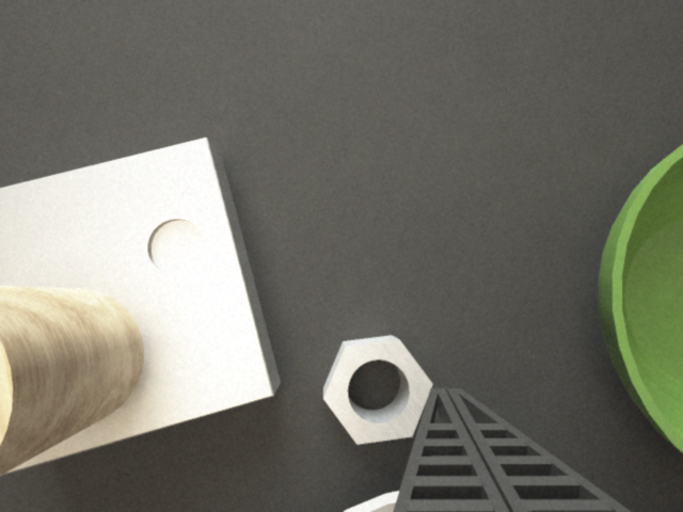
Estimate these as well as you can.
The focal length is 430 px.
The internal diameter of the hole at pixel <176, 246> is 19 mm.
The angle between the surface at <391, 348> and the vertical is 90°.
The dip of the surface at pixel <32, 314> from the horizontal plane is 90°.
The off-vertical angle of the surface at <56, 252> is 90°.
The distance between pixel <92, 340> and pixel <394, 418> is 94 mm.
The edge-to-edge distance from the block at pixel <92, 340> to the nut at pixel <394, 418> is 16 mm.
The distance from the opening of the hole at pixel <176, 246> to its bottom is 3 mm.
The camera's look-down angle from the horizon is 84°.
